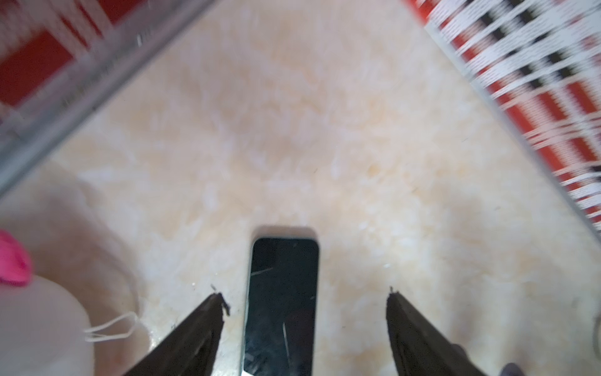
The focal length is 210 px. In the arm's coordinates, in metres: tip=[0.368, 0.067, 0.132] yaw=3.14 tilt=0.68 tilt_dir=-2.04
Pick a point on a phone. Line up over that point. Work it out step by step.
Phone: at (285, 259)
Where the gripper would land: (260, 258)
Error right in the image: about 0.024 m
Error up in the image: about -0.002 m
Image right, in the arm's axes = (cos(yaw), sin(yaw)) = (cos(3.14), sin(3.14)) = (-1.000, 0.002)
Image up, in the arm's axes = (-sin(yaw), cos(yaw)) = (-0.002, -1.000)
Move = error right * image right + error up * image up = 0.024 * (-1.000, 0.002) + (-0.002) * (-0.002, -1.000) = (-0.024, 0.002) m
Goal = tip + move = (0.368, 0.067) + (-0.024, 0.002) = (0.344, 0.069) m
Distance to move = sqrt((-0.024)^2 + 0.002^2) = 0.024 m
Lined up to begin with (within 0.02 m)? 0.024 >= 0.02, so no
